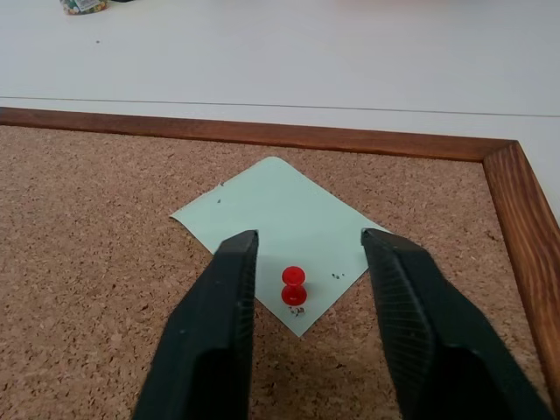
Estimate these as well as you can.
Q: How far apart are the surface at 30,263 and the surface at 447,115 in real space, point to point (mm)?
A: Around 224 mm.
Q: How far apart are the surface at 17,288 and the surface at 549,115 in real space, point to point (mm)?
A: Around 277 mm.
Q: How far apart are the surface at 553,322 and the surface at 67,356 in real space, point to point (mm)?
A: Around 138 mm.
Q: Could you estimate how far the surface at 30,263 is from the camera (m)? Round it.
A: It's about 0.13 m away.
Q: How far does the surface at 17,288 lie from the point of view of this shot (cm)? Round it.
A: Approximately 12 cm.
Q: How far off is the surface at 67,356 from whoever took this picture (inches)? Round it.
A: 4 in.
